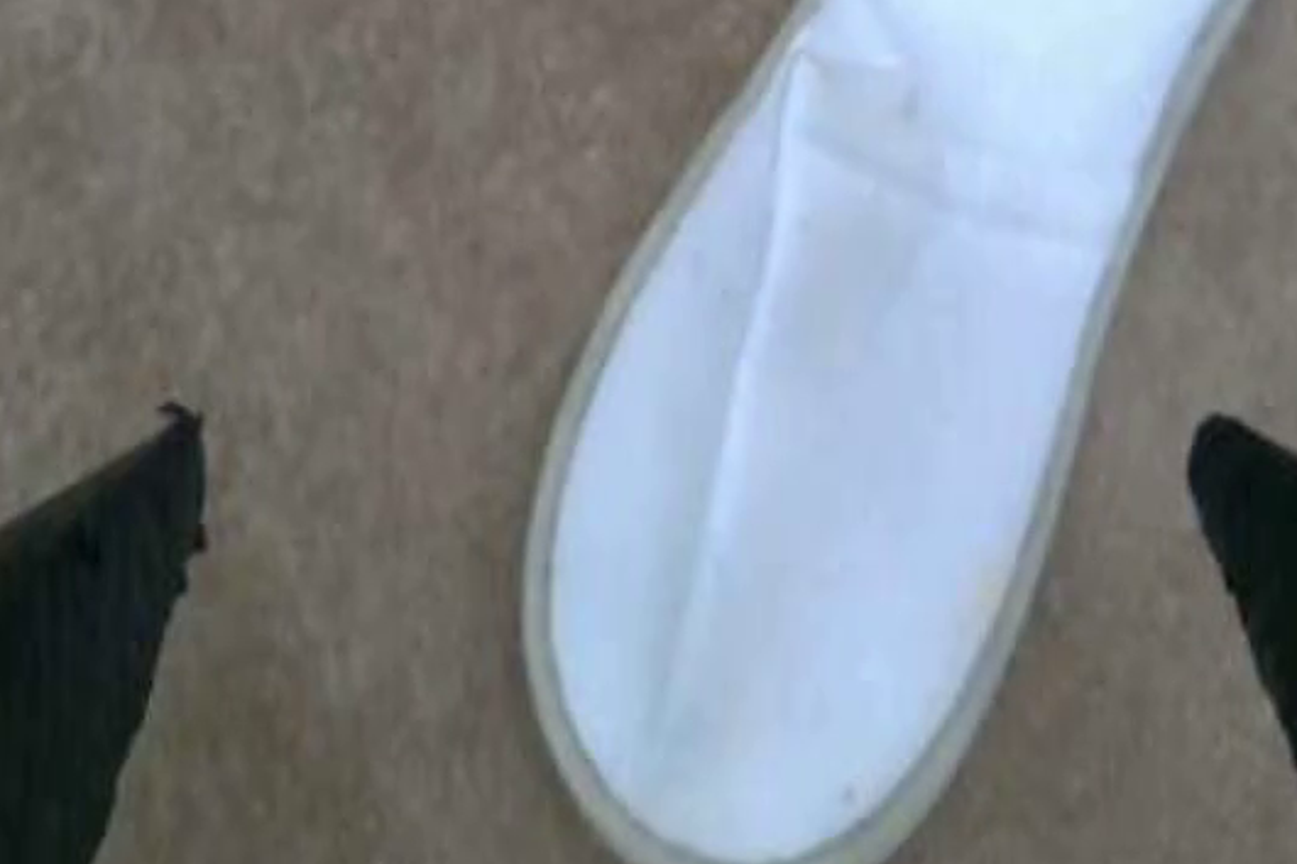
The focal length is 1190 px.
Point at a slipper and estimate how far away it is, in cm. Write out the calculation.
Position in the image: (926, 268)
Edge pixels: (699, 151), (1110, 309)
Size in pixels = sqrt((1110 - 699)^2 + (309 - 151)^2) = 440 px
True size: about 9.9 cm
Distance = focal length * true size / size in pixels = 1190 * 9.9 / 440 = 26.8 cm
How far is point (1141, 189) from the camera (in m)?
0.280
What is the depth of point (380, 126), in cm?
31.5
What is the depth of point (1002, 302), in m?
0.265
